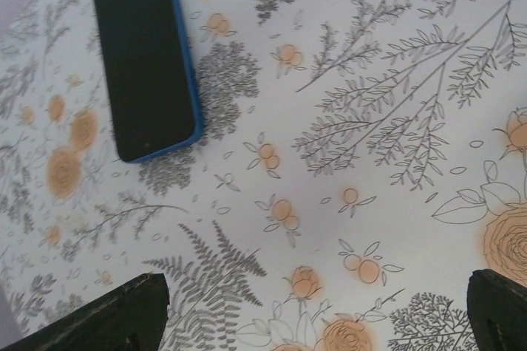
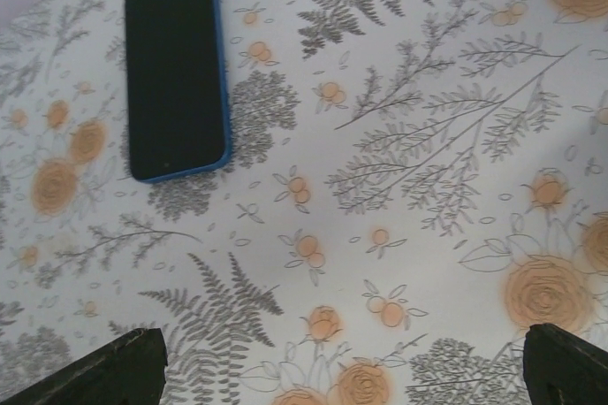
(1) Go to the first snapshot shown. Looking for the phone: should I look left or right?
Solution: Left.
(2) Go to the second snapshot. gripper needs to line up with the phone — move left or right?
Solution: Left.
